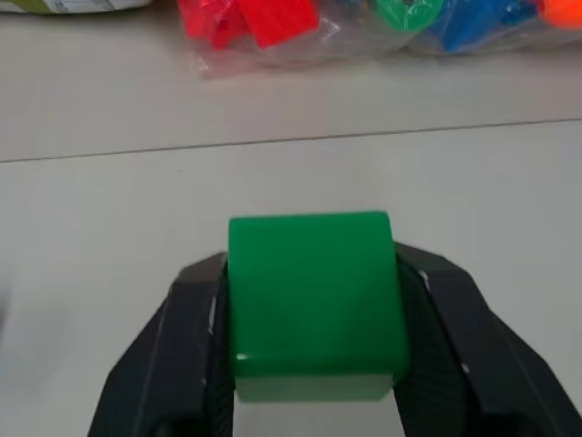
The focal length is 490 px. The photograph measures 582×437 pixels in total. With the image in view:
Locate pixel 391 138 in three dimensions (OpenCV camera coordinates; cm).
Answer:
(4.5, -3.7, 22.8)

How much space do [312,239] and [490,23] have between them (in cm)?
19.5

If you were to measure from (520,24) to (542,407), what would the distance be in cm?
21.9

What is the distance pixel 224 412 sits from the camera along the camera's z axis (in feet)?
0.22

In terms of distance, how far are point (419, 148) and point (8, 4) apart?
23.6 centimetres

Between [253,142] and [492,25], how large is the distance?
123mm

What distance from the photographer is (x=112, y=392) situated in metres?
0.06

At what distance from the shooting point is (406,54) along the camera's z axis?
0.27m

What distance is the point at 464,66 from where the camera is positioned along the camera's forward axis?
0.26 m

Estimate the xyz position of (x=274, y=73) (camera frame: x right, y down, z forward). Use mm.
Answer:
(-9, -76, 258)

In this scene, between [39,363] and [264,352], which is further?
[39,363]

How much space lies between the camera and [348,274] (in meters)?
0.08

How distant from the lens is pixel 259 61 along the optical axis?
0.26m

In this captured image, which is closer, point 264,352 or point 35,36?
point 264,352

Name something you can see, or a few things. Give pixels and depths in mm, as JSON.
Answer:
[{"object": "green block", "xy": [316, 301], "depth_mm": 79}]

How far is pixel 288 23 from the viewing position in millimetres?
227

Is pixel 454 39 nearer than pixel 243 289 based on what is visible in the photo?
No

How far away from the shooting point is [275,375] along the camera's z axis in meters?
0.07
